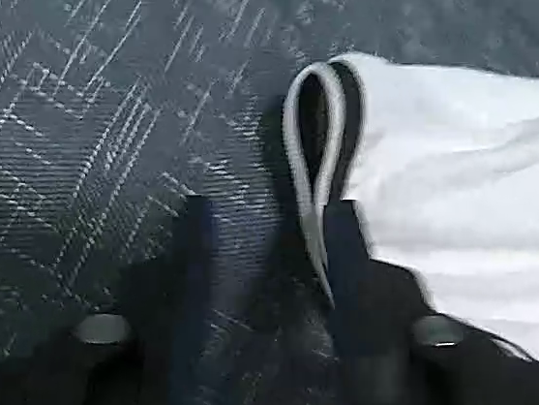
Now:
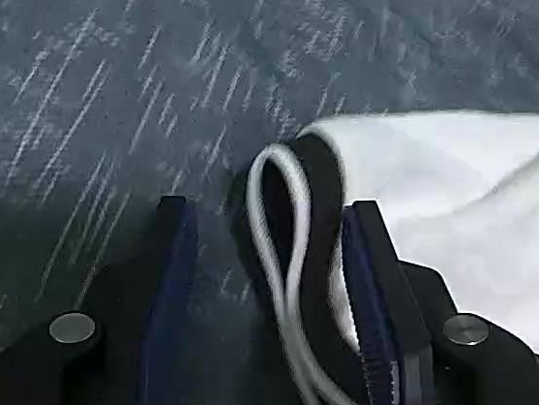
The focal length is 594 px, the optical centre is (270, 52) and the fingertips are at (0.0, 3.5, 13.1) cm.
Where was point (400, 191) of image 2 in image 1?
[409, 130]
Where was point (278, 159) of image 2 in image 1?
[320, 72]
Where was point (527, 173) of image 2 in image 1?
[522, 133]
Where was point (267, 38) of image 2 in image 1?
out of view
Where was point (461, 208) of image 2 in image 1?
[461, 154]
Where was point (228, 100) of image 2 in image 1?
[251, 36]
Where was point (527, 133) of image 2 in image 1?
[523, 95]
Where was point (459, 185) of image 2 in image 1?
[461, 131]
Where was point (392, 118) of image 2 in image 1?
[399, 66]
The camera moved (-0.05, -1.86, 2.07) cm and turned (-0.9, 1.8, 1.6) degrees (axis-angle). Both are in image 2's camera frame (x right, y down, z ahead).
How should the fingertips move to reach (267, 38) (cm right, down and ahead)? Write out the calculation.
Match in image 1: out of view, so can't triangulate
Estimated depth ≈ 16.3 cm
Right of the camera = (x − centre x) × depth / focal length = (267 − 270) × 16.3 / 594 = -0.1 cm
Down from the camera = (y − centre y) × depth / focal length = (38 − 52) × 16.3 / 594 = -0.4 cm
Offset = (right, down, depth) − fingertips = (-0.1, -0.4, 16.3) − (0.0, 3.5, 13.1) = (-0.1, -3.9, 3.2) cm
Would closing now pinch that exact spot? no
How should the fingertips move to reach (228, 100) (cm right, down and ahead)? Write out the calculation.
Match in image 1: (251, 36)
Lens distortion: small
Corrected for the turn = (251, 36) rotated by (0.9, -1.8, -1.6) degrees = (232, 27)
Parallax in y = 27 − 100 = -73 px
Pixels from centre = 27 − 52 = -25 px
Depth = (focal length × move down − pixels from centre × move ahead) / parallax = (594 × (-1.86) − (-25) × 2.07) / (-73) = (-1104.84 − (-51.75)) / (-73) = -1053.09 / (-73) = 14.4 cm
Right of the camera = (x − centre x) × depth / focal length = (228 − 270) × 14.4 / 594 = -1.0 cm
Down from the camera = (y − centre y) × depth / focal length = (100 − 52) × 14.4 / 594 = 1.2 cm
Offset = (right, down, depth) − fingertips = (-1.0, 1.2, 14.4) − (0.0, 3.5, 13.1) = (-1.0, -2.3, 1.3) cm
Would closing now pinch that exact spot? no
